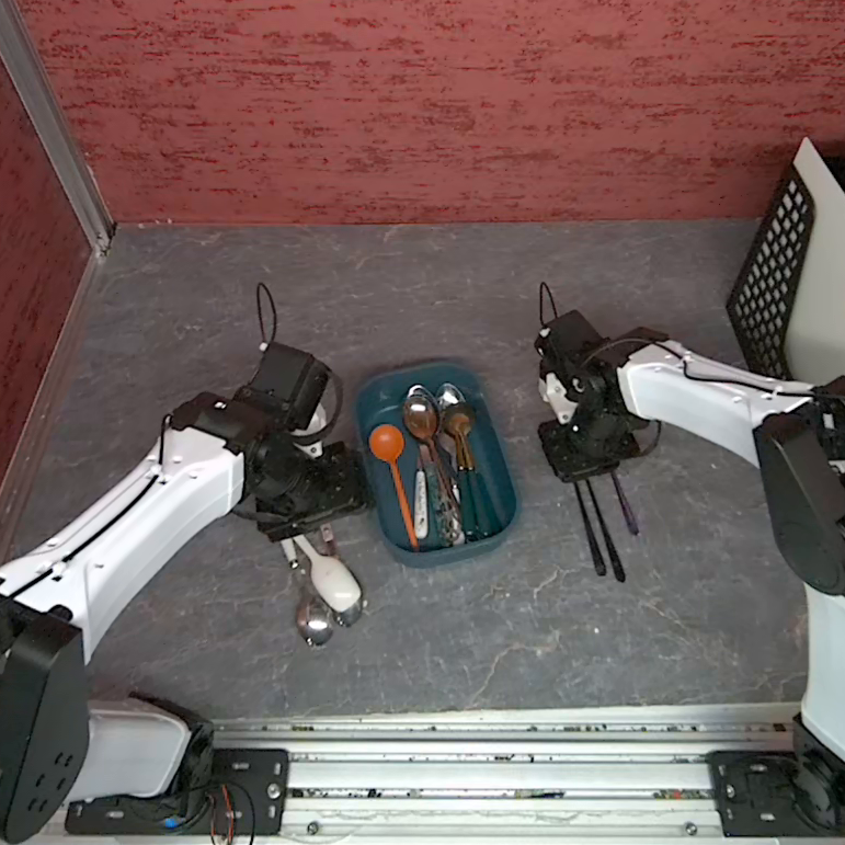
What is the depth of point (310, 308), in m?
1.14
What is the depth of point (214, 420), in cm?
61.2
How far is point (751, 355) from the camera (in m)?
1.07
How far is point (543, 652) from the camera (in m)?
0.84
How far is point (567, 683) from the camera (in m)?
0.82
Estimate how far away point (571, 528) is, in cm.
92.9
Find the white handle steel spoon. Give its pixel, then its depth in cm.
(422, 414), 99.0 cm
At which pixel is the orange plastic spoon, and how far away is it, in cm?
(388, 444), 98.1 cm
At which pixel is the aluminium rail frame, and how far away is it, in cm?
(670, 833), 74.9 cm
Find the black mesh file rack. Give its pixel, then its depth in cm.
(756, 301), 104.3 cm
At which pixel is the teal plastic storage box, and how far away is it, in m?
(380, 394), 0.965 m
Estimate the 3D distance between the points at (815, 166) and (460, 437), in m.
0.51
